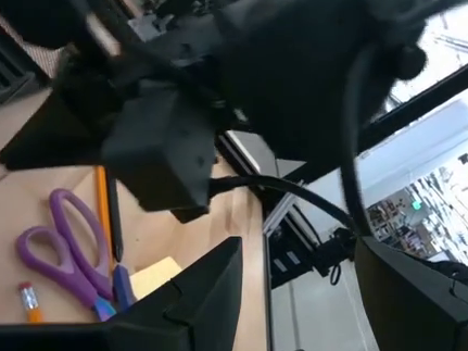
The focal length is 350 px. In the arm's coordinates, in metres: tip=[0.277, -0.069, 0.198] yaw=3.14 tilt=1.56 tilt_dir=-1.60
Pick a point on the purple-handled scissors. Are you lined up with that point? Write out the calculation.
Purple-handled scissors: pixel (84, 278)
Going straight down, the gripper lands: left of the picture
Gap right in the picture ≈ 0.008 m
Gap up in the picture ≈ 0.141 m
Picture right, in the arm's axes = (cos(yaw), sin(yaw)) = (cos(3.14), sin(3.14)) = (-1.000, 0.002)
Picture up, in the arm's axes = (-sin(yaw), cos(yaw)) = (-0.002, -1.000)
Move = gap right × picture right + gap up × picture up = 0.008 × (-1.000, 0.002) + 0.141 × (-0.002, -1.000) = (-0.008, -0.141) m
Target = tip + move = (0.277, -0.069) + (-0.008, -0.141) = (0.269, -0.210) m
Distance to move = √((-0.008)² + (-0.141)²) = 0.141 m
Lined up (within 0.02 m)? 0.141 ≥ 0.02, so no
